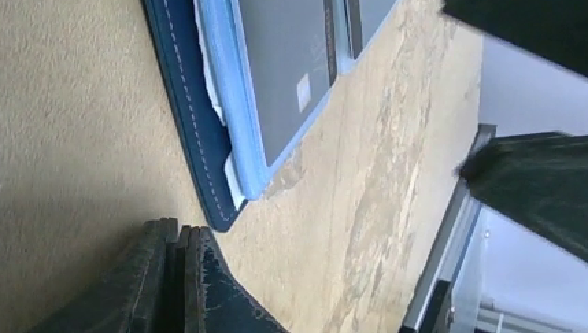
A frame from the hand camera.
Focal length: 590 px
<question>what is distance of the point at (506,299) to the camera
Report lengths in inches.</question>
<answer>32.1 inches</answer>
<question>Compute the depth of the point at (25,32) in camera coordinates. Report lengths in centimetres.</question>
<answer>10.1 centimetres</answer>
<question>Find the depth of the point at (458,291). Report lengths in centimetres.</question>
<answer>62.0 centimetres</answer>
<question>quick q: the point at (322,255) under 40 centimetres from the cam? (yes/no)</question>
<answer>yes</answer>
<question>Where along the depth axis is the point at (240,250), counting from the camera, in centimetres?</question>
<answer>19.6 centimetres</answer>
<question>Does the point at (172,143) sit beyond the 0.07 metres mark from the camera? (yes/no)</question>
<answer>yes</answer>
